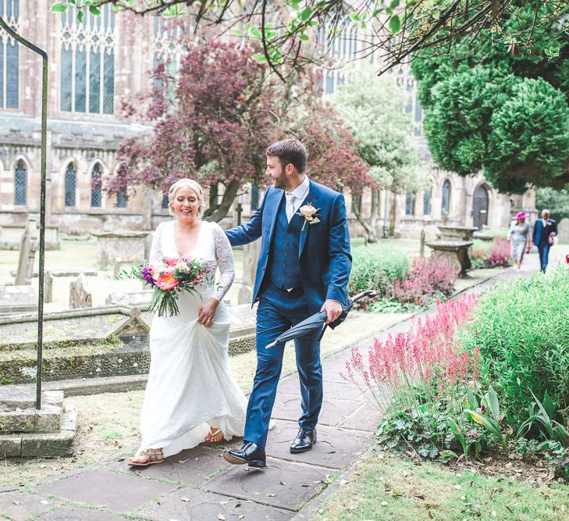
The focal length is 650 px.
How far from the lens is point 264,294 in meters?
4.72

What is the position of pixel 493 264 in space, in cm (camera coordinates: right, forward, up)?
(677, 2119, -13)

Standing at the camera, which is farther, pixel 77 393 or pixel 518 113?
pixel 518 113

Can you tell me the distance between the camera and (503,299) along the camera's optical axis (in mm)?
5969

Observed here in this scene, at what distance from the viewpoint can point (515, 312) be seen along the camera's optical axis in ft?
17.1

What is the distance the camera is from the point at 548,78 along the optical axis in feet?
52.2

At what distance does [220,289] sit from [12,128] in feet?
102

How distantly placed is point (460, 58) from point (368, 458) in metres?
3.13

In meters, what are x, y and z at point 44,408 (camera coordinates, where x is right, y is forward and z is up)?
(-1.84, 5.00, -1.13)

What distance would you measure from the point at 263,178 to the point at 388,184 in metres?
11.7

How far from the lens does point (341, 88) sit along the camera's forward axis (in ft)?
110

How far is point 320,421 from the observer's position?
18.5 feet

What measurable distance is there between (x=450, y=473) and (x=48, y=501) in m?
2.55

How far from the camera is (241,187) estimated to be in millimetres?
26297

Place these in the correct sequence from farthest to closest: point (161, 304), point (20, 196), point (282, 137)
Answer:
point (20, 196) → point (282, 137) → point (161, 304)

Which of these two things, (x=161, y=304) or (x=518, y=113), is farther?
(x=518, y=113)

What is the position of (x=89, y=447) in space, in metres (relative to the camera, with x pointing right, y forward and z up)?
(-1.51, 5.05, -1.44)

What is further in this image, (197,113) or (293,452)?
(197,113)

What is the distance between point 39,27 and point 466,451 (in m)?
38.0

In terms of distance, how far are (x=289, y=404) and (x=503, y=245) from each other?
18227 millimetres

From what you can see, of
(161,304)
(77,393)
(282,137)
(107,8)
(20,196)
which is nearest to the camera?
(161,304)

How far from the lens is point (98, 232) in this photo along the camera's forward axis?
801 inches

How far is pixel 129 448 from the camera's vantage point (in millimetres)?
4891
